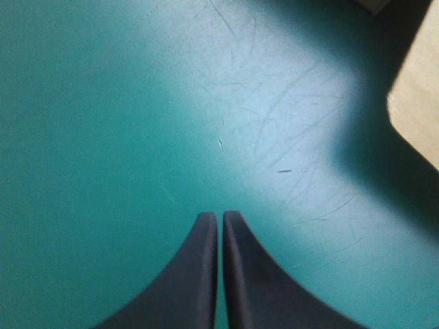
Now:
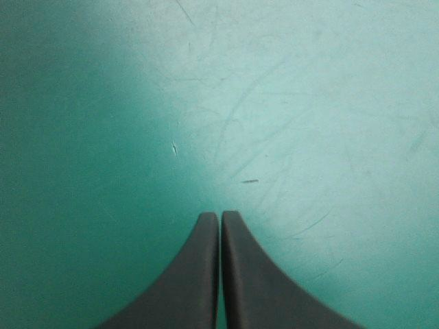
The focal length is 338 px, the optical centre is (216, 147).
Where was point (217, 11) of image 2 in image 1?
[256, 23]
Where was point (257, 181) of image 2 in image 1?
[290, 171]
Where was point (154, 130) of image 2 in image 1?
[203, 127]
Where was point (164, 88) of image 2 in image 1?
[211, 92]
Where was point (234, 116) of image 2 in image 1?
[271, 116]
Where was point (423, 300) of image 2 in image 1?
[432, 272]
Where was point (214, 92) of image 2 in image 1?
[253, 95]
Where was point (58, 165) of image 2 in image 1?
[125, 156]
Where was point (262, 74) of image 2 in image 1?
[295, 78]
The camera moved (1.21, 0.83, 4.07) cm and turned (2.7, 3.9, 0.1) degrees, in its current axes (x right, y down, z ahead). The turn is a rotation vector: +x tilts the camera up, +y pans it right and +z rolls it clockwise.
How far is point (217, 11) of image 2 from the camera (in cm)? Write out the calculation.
Match in image 1: (256, 23)
Lens distortion: small
Without the rotation = (256, 23) rotated by (-2.7, -3.9, -0.1) degrees = (232, 41)
Disparity in y = 41 - 11 = 30 px
Pixels from centre = 41 - 147 = -106 px
Depth = (focal length · move down - pixels from centre · move ahead) / disparity = (338 · 0.83 - (-106) · 4.07) / 30 = (280.54 - (-431.42)) / 30 = 711.96 / 30 = 23.7 cm
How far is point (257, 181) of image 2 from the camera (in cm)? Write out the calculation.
Match in image 1: (290, 171)
Lens distortion: small
Without the rotation = (290, 171) rotated by (-2.7, -3.9, -0.1) degrees = (267, 187)
Disparity in x = 267 - 257 = 10 px
Pixels from centre = 267 - 216 = 51 px
Depth = (focal length · move right - pixels from centre · move ahead) / disparity = (338 · 1.21 - 51 · 4.07) / 10 = (408.98 - 207.57) / 10 = 201.41 / 10 = 20.1 cm
